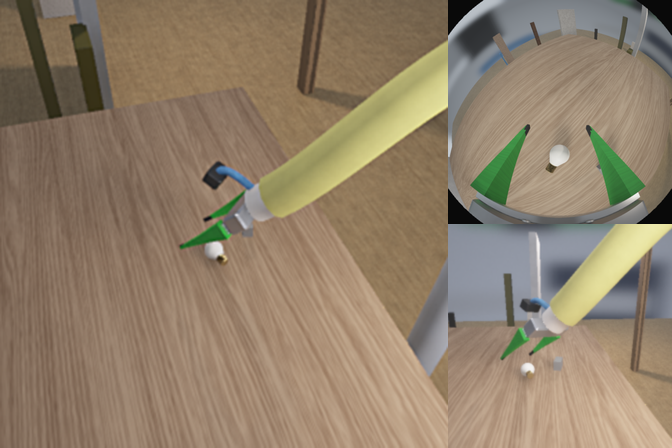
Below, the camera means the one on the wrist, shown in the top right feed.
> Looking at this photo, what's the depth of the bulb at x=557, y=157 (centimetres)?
about 11.9 centimetres
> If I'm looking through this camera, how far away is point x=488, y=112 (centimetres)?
about 23.4 centimetres
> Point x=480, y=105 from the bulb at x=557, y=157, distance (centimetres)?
about 40.5 centimetres
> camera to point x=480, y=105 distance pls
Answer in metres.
about 0.267 metres
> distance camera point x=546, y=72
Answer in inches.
about 10.2 inches
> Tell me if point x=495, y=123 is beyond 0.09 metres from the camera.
yes
